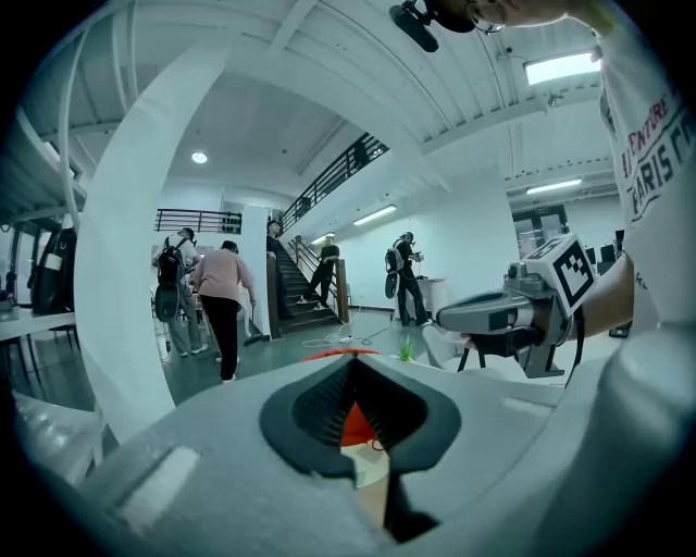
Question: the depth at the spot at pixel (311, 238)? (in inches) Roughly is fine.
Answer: Roughly 205 in from the viewpoint.

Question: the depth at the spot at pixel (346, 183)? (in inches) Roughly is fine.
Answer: Roughly 120 in from the viewpoint.

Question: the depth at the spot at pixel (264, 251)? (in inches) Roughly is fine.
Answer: Roughly 92 in from the viewpoint.

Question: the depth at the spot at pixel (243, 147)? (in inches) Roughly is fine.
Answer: Roughly 158 in from the viewpoint.

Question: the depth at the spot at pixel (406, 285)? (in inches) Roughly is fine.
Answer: Roughly 108 in from the viewpoint.

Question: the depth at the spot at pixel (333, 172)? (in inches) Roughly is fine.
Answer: Roughly 145 in from the viewpoint.

